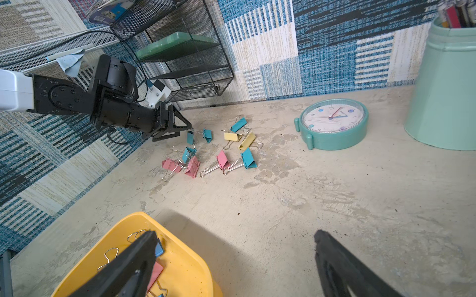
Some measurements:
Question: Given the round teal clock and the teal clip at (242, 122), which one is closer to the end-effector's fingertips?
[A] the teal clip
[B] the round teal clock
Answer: B

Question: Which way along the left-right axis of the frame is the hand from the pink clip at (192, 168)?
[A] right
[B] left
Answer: A

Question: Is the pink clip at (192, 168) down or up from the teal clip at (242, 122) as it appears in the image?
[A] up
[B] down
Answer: B

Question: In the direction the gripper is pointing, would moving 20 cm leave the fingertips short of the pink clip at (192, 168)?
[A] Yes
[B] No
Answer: A

